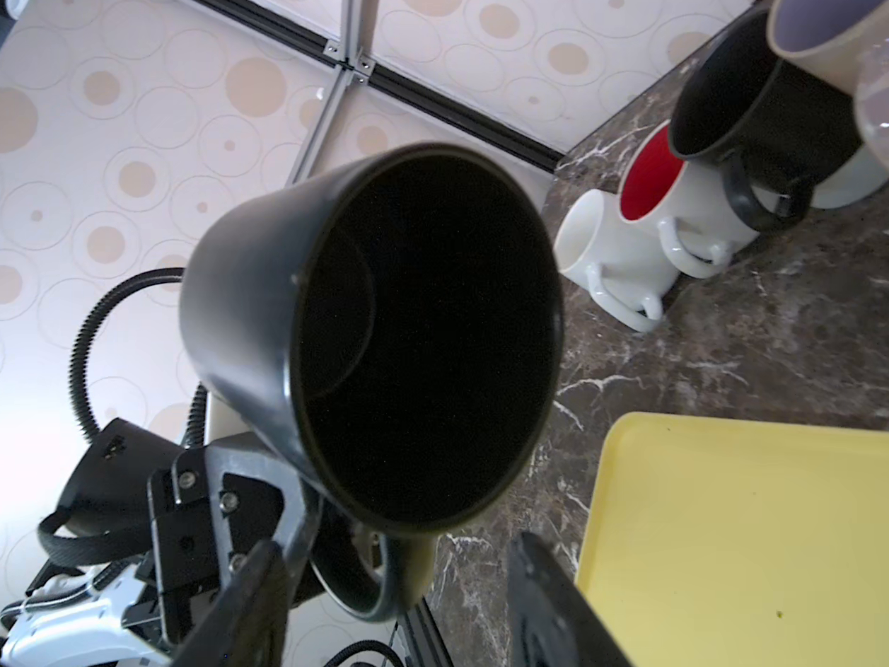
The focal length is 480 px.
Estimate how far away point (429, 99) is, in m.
0.865
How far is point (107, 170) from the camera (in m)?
0.783
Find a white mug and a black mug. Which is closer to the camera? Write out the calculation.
White mug: at (670, 201), depth ≈ 34.7 cm
Black mug: at (764, 122), depth ≈ 26.3 cm
Compare the depths: 26.3 < 34.7
Answer: black mug
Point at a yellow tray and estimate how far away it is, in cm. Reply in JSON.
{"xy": [812, 569], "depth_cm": 24.1}
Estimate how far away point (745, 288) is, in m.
0.353
